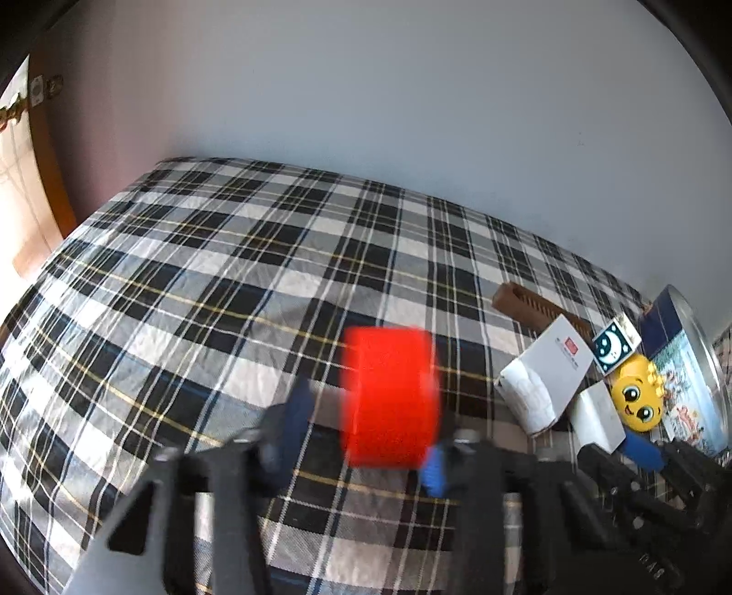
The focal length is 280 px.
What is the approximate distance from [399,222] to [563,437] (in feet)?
0.701

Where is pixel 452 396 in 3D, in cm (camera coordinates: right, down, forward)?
(5.0, 4.4, 13.9)

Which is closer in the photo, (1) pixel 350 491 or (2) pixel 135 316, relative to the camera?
(1) pixel 350 491

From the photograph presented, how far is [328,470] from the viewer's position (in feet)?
0.353

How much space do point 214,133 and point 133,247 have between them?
0.653 feet

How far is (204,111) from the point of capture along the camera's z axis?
0.803 feet

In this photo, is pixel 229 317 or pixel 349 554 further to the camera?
pixel 229 317

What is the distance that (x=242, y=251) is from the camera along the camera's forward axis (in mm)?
183

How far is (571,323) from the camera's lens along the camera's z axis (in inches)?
6.77

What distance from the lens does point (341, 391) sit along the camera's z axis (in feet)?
0.434

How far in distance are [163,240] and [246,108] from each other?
192mm

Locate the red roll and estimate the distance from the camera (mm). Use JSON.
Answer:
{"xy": [389, 396], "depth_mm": 85}

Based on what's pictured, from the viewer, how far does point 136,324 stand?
133 mm

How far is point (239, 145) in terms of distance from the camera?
27.9cm

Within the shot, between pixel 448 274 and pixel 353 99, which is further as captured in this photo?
pixel 353 99

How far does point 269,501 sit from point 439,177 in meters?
0.318

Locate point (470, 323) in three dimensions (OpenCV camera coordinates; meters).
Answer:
(0.073, 0.007, 0.174)

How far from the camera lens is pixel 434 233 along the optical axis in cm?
23.6
